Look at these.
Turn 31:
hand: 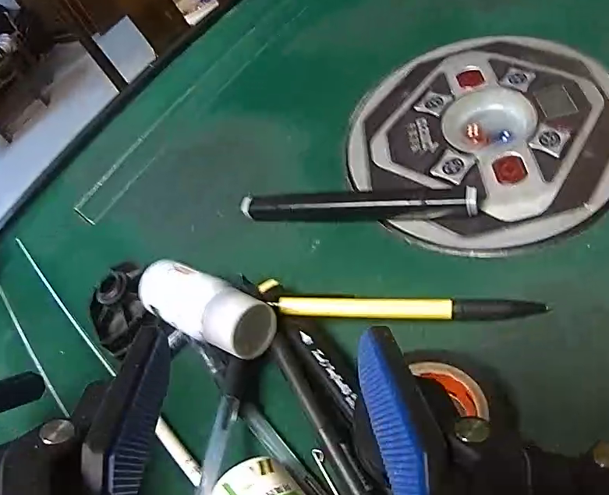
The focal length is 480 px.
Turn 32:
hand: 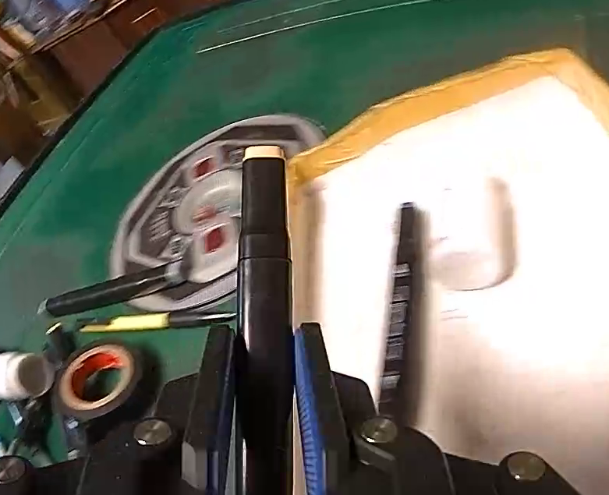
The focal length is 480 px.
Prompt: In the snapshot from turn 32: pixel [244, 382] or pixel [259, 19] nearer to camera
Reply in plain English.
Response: Pretty sure it's pixel [244, 382].

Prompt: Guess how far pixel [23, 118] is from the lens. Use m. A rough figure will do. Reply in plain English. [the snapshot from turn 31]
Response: The depth is 2.97 m.

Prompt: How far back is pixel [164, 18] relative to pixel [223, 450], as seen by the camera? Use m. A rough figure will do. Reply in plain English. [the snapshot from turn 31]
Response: Around 0.88 m deeper.

